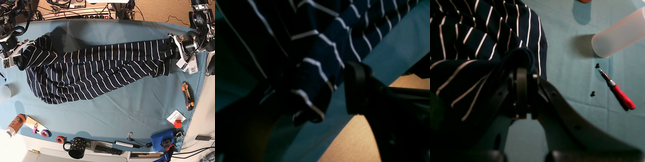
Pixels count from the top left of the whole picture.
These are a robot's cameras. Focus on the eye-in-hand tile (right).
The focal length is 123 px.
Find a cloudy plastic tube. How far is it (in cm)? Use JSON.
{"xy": [624, 32], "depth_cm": 29.8}
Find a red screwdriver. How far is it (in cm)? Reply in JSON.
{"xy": [620, 94], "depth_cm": 35.8}
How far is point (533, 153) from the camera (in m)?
0.259
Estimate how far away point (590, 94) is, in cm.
33.8
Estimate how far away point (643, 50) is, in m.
0.448
